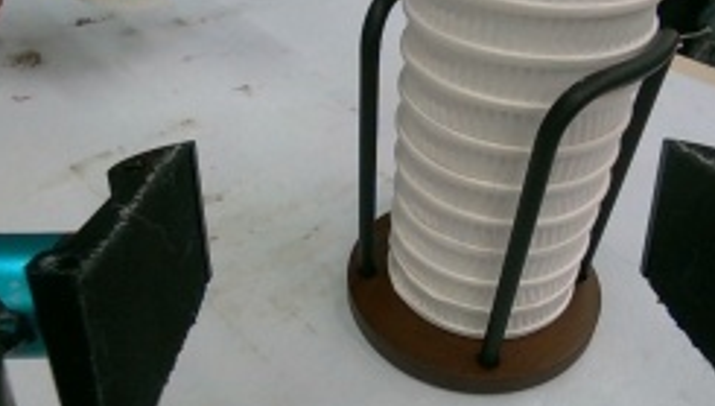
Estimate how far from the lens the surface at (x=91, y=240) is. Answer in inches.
3.0 inches
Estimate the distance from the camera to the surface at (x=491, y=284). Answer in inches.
8.8 inches
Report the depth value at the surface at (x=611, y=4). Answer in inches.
6.4 inches
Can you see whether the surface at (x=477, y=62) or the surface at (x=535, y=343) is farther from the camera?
the surface at (x=535, y=343)
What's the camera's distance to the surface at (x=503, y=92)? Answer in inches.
7.0 inches
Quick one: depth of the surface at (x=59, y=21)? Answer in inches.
19.3 inches
